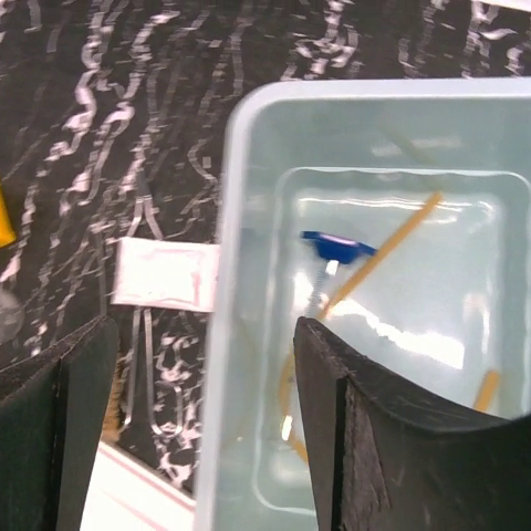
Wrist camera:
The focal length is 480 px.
<question>With the gripper at the image centre, which of its sides is less likely to bump the teal bin at [511, 292], left or right? Answer in JSON.</question>
<answer>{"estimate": "left"}</answer>
<question>If a marble started at the teal bin at [511, 292] and rolled straight toward the left edge of the photo, would it cross the photo's centre line? Answer in JSON.</question>
<answer>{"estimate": "yes"}</answer>
